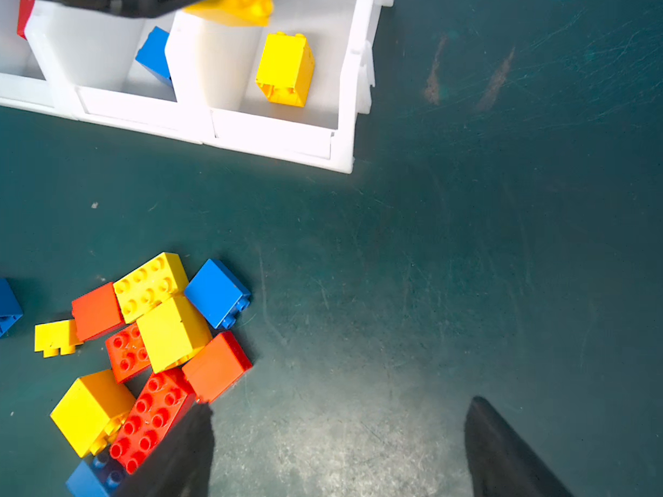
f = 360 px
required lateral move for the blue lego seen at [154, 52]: left
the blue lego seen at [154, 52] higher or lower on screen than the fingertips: higher
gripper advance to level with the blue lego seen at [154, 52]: 26.8 cm
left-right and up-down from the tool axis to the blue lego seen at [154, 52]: left by 14.7 cm, up by 7.5 cm
